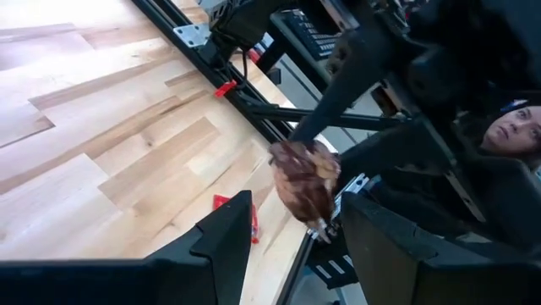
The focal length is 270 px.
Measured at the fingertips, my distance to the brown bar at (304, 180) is 0.01 metres.
